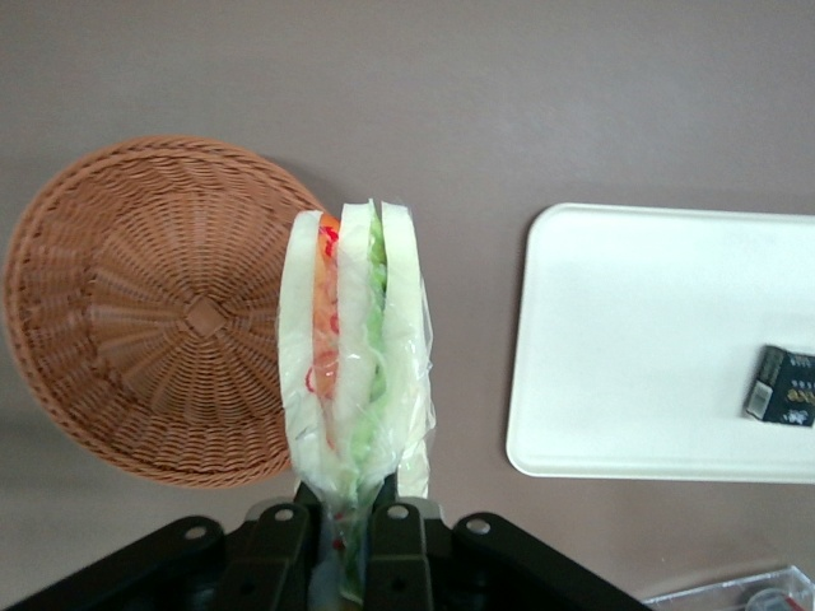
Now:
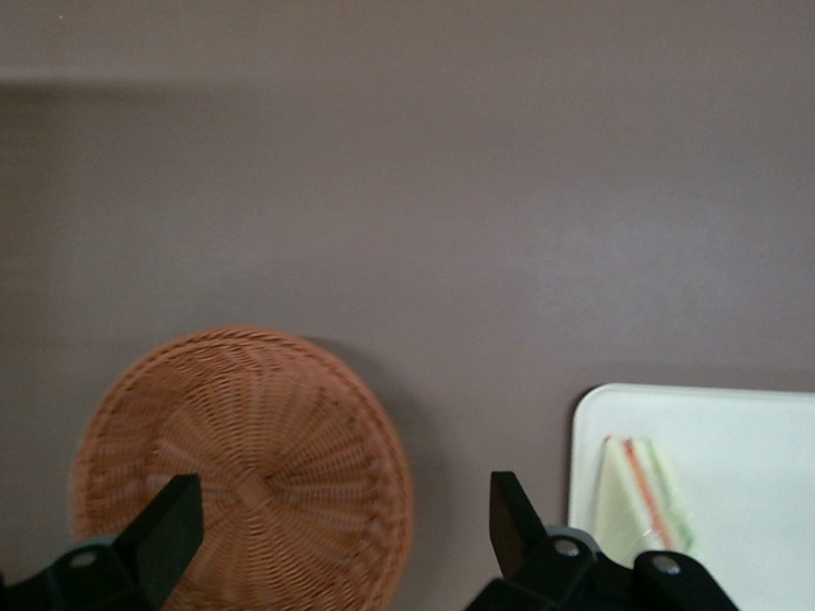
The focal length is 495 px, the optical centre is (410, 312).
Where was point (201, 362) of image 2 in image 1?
[132, 179]
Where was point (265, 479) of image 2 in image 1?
[216, 304]
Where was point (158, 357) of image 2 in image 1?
[79, 171]
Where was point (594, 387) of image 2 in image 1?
[548, 207]
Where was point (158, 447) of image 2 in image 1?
[95, 276]
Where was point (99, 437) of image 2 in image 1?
[24, 262]
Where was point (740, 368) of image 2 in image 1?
[687, 189]
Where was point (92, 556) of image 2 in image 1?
on the gripper
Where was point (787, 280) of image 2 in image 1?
[745, 98]
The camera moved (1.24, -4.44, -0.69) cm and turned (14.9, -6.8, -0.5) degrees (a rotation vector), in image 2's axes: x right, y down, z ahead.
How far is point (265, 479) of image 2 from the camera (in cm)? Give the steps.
Match in image 1: (216, 304)
Lens distortion: small
Corrected for the turn = (216, 304) rotated by (-14.9, 6.8, 0.5) degrees = (276, 432)
Shift in y = 432 - 479 = -47 px
Pixels from centre = 432 - 312 = 120 px
Depth = (focal length × move down - pixels from centre × move ahead) / shift = (495 × (-4.44) - 120 × (-0.69)) / (-47) = (-2197.8 - (-82.8)) / (-47) = -2115 / (-47) = 45.0 cm
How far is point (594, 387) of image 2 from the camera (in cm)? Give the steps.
Match in image 1: (548, 207)
Lens distortion: small
Corrected for the turn = (548, 207) rotated by (-14.9, 6.8, 0.5) degrees = (611, 337)
Shift in y = 337 - 387 = -50 px
Pixels from centre = 337 - 312 = 25 px
Depth = (focal length × move down - pixels from centre × move ahead) / shift = (495 × (-4.44) - 25 × (-0.69)) / (-50) = (-2197.8 - (-17.25)) / (-50) = -2180.55 / (-50) = 43.6 cm
